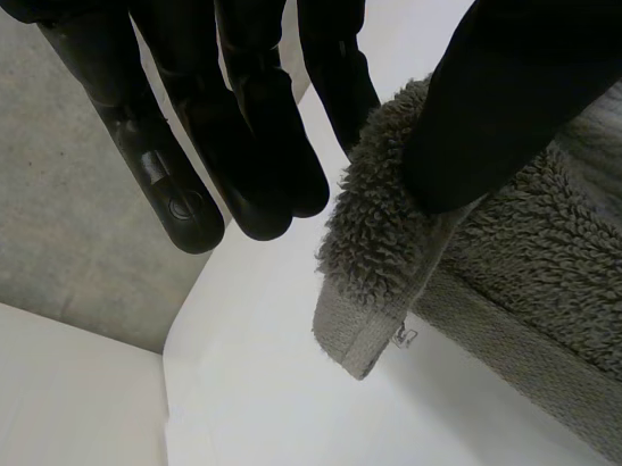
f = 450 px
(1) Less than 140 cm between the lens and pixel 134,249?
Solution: yes
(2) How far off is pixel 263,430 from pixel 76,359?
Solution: approximately 30 cm
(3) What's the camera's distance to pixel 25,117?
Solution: approximately 51 cm
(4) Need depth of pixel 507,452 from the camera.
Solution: approximately 18 cm
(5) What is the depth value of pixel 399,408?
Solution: approximately 24 cm
